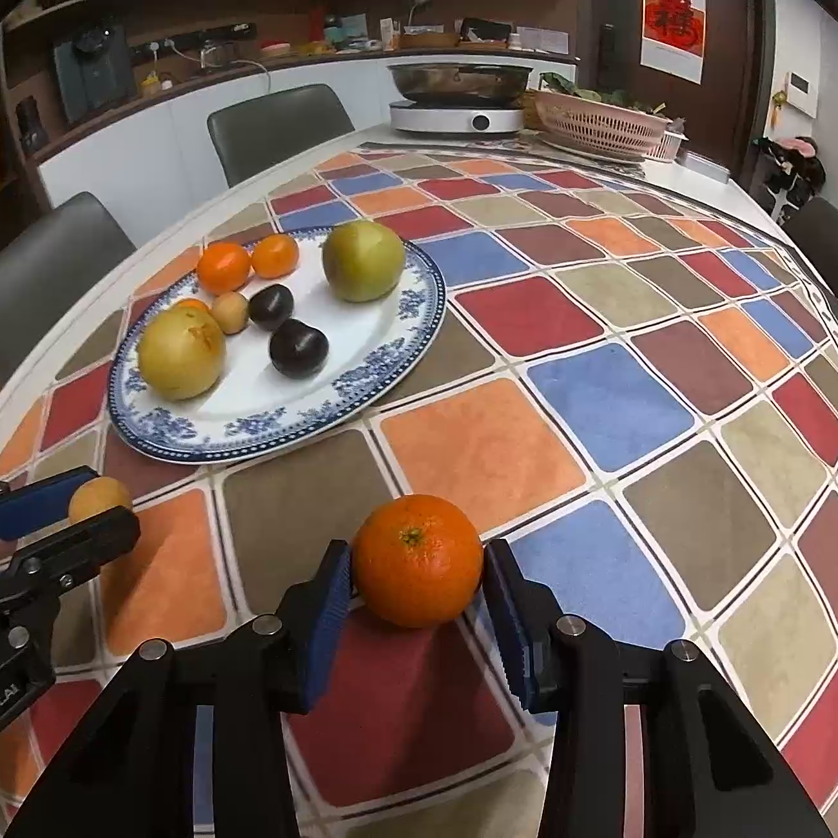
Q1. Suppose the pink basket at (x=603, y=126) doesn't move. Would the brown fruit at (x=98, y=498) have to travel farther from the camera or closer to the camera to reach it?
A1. Farther

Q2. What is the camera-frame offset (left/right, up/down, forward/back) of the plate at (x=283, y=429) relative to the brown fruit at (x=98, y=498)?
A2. Right by 5.9 centimetres, up by 2.6 centimetres, forward by 5.1 centimetres

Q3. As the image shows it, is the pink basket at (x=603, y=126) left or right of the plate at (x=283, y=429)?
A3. Right

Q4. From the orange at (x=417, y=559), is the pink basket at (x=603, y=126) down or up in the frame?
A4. Up

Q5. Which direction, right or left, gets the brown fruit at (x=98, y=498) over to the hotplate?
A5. Right

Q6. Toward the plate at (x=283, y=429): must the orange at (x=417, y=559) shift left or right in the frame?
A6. Left

